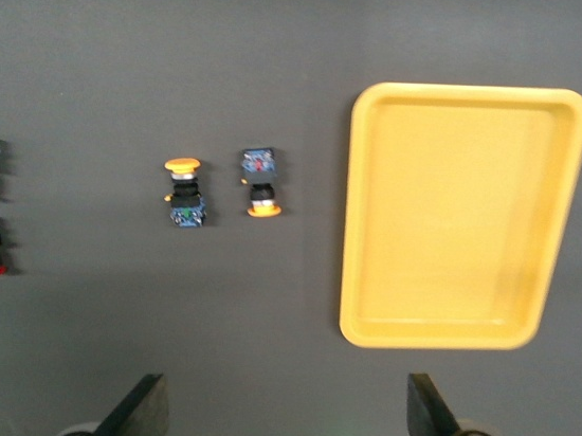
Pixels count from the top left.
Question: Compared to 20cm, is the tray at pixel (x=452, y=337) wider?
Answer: yes

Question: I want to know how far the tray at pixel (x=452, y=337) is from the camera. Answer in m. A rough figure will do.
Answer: 0.56m

